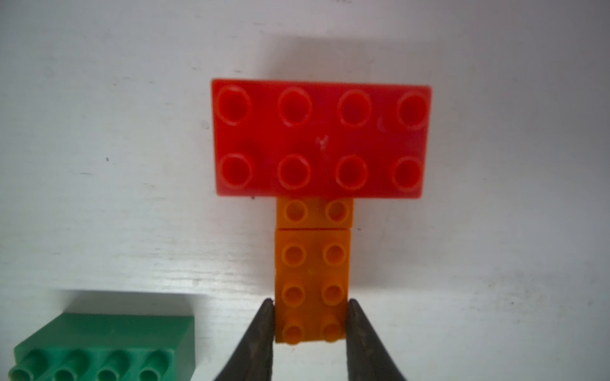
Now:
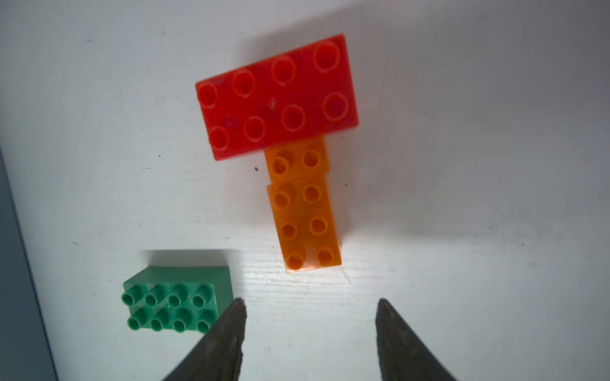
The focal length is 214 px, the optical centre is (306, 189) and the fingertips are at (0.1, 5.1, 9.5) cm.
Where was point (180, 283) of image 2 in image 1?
[119, 349]
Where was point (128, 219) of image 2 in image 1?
[37, 243]
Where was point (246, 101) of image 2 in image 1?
[288, 131]
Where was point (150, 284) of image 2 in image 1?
[65, 348]
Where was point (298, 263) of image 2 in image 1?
[297, 335]
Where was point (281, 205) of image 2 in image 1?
[292, 261]
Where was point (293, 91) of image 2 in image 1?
[358, 138]
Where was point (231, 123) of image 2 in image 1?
[258, 154]
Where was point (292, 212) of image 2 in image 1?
[304, 272]
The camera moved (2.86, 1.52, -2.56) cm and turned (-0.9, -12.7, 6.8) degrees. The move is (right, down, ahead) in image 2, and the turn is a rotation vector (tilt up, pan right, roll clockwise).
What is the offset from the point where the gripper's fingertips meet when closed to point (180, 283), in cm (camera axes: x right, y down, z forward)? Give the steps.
Same point in image 1: (119, 349)
Lens distortion: small
Without the rotation = (119, 349) rotated by (0.9, 12.7, -6.8) degrees = (207, 338)
Disparity in y = 338 - 283 = 55 px
Pixels from centre = 338 - 189 = 149 px
Depth = (focal length · move down - pixels from centre · move ahead) / disparity = (214 · 1.52 - 149 · (-2.56)) / 55 = (325.28 - (-381.44)) / 55 = 706.72 / 55 = 12.8 cm
Right of the camera ≈ -7.6 cm
Down from the camera ≈ 5.3 cm
From the fingertips = (right, down, depth) - fingertips = (-7.6, 5.3, 12.8) - (0.1, 5.1, 9.5) = (-7.7, 0.2, 3.3) cm
If I closed now, would that point be between the fingertips? no
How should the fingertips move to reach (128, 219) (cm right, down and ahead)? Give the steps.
Same point in image 1: (37, 243)
Lens distortion: small
Without the rotation = (37, 243) rotated by (0.9, 12.7, -6.8) degrees = (140, 252)
Disparity in y = 252 - 219 = 33 px
Pixels from centre = 252 - 189 = 63 px
Depth = (focal length · move down - pixels from centre · move ahead) / disparity = (214 · 1.52 - 63 · (-2.56)) / 33 = (325.28 - (-161.28)) / 33 = 486.56 / 33 = 14.7 cm
Right of the camera = (x - centre x) · depth / focal length = (128 - 306) · 14.7 / 214 = -12.2 cm
Down from the camera = (y - centre y) · depth / focal length = (219 - 189) · 14.7 / 214 = 2.1 cm
From the fingertips = (right, down, depth) - fingertips = (-12.2, 2.1, 14.7) - (0.1, 5.1, 9.5) = (-12.3, -3.0, 5.2) cm
If I closed now, would that point be between the fingertips? no
